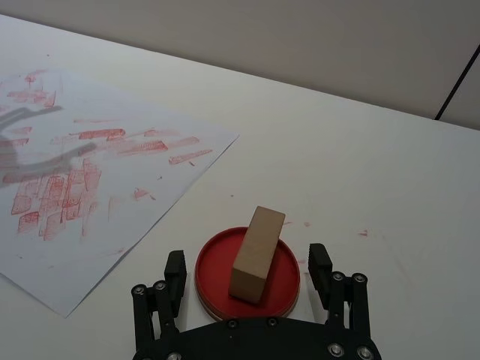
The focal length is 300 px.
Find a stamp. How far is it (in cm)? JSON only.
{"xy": [256, 253], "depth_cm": 14.9}
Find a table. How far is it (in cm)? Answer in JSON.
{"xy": [360, 172], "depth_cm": 27.4}
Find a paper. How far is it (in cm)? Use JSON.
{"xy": [112, 172], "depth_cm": 24.1}
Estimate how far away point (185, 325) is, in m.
0.157
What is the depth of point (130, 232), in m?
0.200
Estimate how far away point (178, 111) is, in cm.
32.0
